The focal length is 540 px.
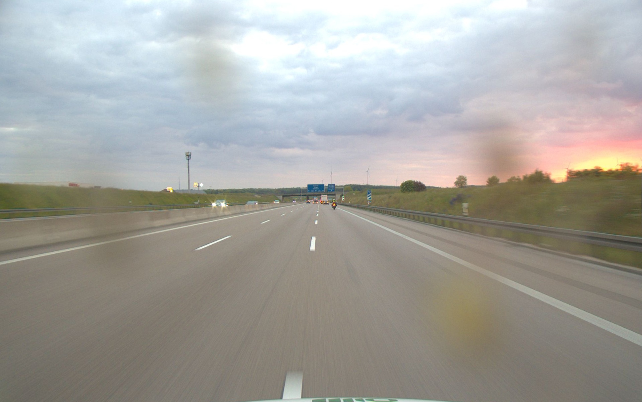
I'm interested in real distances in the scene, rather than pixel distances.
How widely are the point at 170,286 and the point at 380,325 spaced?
4.31 meters

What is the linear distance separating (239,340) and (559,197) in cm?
2100

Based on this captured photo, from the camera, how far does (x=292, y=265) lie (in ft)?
40.2

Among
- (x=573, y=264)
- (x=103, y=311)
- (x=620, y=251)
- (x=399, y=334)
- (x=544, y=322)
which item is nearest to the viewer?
(x=399, y=334)

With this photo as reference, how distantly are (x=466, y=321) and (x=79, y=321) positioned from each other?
4.77 metres

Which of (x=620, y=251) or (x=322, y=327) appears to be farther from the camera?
(x=620, y=251)

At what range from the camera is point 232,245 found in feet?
57.3

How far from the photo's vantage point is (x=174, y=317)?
683 centimetres

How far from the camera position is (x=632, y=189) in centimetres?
1958

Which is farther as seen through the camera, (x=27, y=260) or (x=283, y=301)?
(x=27, y=260)

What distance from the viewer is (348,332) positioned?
6144 mm

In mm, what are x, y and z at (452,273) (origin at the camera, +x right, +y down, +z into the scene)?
(2597, 1479, 11108)

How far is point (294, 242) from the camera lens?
18649 millimetres

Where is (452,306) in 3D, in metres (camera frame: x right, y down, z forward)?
(1.79, 1.47, 7.68)

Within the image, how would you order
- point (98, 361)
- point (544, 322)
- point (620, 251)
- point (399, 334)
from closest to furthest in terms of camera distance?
point (98, 361) → point (399, 334) → point (544, 322) → point (620, 251)

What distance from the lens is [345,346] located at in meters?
5.46

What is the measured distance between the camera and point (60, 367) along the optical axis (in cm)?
487

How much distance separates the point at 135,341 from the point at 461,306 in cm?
445

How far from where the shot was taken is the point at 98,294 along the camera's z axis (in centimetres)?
852

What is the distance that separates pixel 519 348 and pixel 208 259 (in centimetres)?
927

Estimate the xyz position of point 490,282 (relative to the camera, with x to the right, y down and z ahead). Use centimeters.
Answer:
(300, 148, 987)

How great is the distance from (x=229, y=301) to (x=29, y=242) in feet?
35.1

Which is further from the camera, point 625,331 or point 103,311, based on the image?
point 103,311
